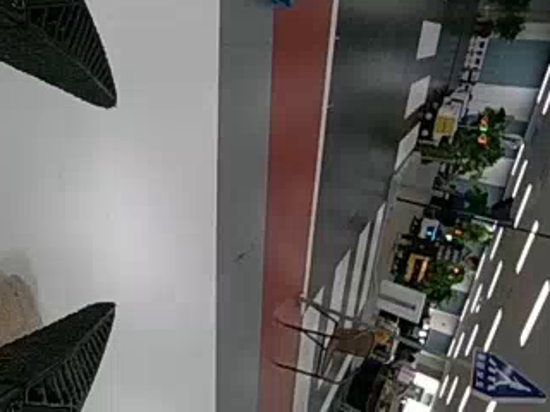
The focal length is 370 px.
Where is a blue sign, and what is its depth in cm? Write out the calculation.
Position in the image: (502, 378)
Edges: (473, 373), (534, 384)
Span in the image = sqrt((534 - 473)^2 + (384 - 373)^2) = 62 px
Real span: about 44.5 cm
Depth = focal length * real span / span in the image = 370 * 44.5 / 62 = 265.6 cm
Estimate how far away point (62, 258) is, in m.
0.326
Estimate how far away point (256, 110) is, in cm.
210.3
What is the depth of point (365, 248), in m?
6.085
